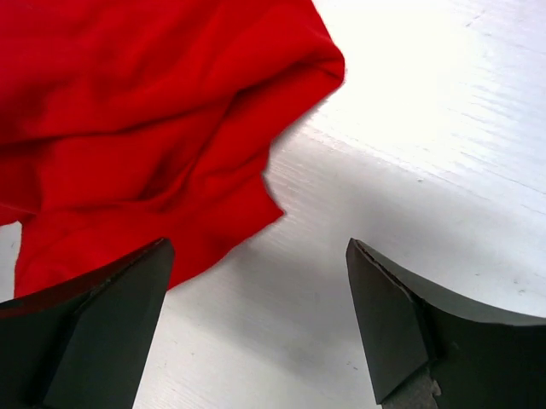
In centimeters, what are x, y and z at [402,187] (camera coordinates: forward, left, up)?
(17.8, -6.9, 1.2)

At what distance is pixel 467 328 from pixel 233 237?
0.147m

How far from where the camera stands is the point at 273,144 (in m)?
0.191

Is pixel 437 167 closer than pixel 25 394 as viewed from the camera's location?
No

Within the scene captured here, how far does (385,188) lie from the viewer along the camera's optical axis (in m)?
0.180

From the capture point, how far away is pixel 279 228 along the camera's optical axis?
0.655 ft

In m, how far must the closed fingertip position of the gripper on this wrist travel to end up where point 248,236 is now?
0.044

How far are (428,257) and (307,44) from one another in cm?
12.7

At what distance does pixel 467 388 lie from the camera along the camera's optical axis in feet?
0.204

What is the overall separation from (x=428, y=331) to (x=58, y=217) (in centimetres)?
19.5

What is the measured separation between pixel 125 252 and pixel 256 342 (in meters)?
0.100

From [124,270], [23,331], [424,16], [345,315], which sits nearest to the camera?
[23,331]

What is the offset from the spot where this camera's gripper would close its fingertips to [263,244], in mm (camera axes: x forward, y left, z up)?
(54, 0, -4)

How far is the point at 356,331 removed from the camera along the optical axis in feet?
0.654

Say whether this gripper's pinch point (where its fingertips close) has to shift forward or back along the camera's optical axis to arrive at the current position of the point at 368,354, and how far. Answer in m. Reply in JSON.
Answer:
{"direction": "back", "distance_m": 0.032}

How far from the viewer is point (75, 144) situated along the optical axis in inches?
5.80

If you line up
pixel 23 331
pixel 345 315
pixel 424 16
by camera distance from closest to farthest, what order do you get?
pixel 23 331 → pixel 424 16 → pixel 345 315

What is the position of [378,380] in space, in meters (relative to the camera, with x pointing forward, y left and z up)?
(0.106, -0.033, -0.054)

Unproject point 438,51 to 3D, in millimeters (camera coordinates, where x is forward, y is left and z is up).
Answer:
(163, -81, 78)

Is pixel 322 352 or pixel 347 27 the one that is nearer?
pixel 347 27

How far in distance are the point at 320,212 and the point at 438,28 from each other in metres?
0.109

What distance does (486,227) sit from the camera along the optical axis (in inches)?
6.76

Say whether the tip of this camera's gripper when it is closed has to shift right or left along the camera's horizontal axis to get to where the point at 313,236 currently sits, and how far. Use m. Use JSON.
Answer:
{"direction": "right", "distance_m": 0.030}

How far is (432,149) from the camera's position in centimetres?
17.1

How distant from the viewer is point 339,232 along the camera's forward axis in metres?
0.191

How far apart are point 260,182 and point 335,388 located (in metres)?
0.139
